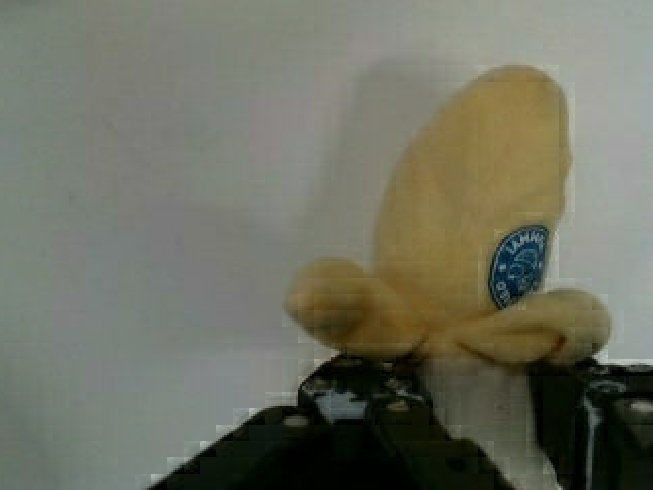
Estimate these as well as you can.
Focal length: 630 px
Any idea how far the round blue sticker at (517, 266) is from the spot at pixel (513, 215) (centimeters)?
Around 1.2cm.
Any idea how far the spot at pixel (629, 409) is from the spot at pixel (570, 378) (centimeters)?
Around 2.0cm.
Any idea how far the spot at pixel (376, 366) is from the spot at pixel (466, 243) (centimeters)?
Around 3.7cm.
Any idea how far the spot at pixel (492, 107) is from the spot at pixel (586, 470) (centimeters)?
Around 8.4cm.
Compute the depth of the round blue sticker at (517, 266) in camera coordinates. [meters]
0.152m from the camera.
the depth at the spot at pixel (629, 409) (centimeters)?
The spot at pixel (629, 409) sits about 11.5cm away.
